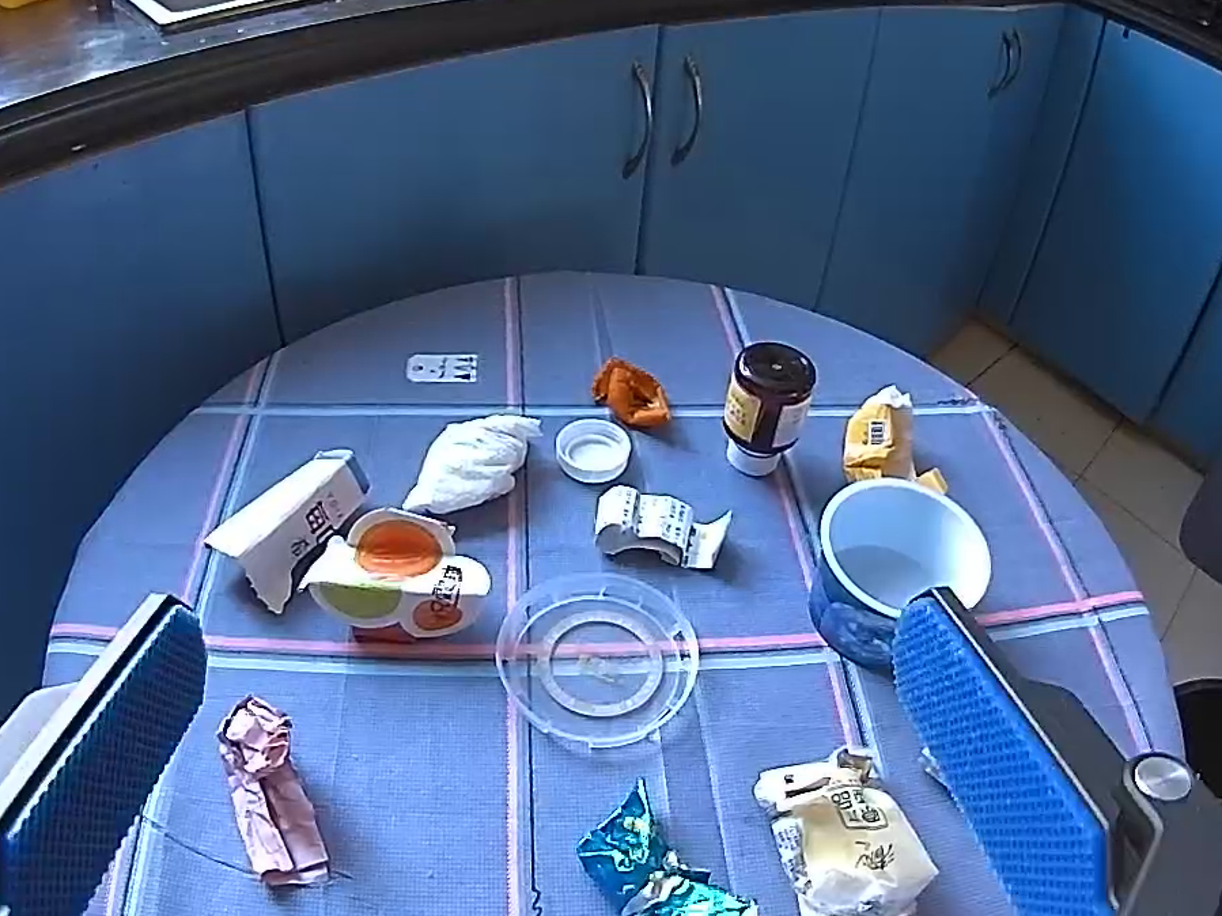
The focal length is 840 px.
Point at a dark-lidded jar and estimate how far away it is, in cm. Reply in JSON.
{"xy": [772, 382], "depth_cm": 41.5}
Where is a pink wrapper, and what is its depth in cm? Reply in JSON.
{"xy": [275, 818], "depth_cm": 28.5}
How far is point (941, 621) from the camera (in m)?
0.098
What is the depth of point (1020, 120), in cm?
127.0
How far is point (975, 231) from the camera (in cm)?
137.8
